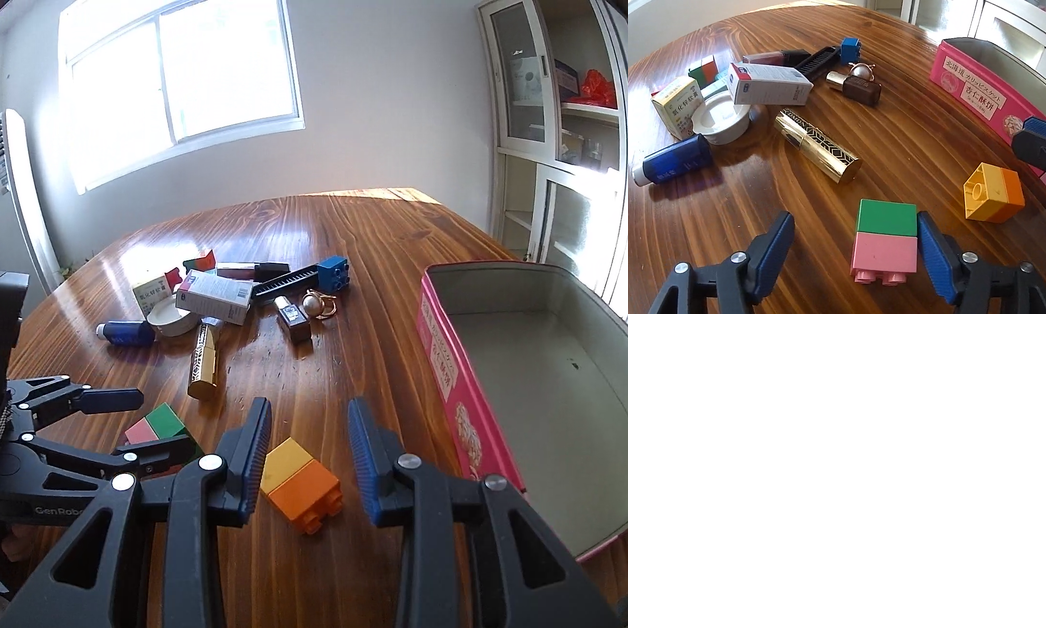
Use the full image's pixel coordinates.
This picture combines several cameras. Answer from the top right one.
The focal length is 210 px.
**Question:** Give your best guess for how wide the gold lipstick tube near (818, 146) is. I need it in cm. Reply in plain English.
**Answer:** The gold lipstick tube near (818, 146) measures 2.2 cm across.

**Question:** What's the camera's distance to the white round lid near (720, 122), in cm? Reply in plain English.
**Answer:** Measured from the camera, the white round lid near (720, 122) is 16.1 cm away.

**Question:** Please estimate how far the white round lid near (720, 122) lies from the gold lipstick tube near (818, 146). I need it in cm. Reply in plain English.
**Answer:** distance from the white round lid near (720, 122) to the gold lipstick tube near (818, 146) is roughly 9.7 cm

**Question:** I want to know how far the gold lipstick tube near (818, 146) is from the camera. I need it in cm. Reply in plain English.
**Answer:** The z-distance from the camera to the gold lipstick tube near (818, 146) is 14.7 cm.

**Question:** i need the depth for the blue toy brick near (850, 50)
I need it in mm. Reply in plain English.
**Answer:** The z-distance from the camera to the blue toy brick near (850, 50) is 252 mm.

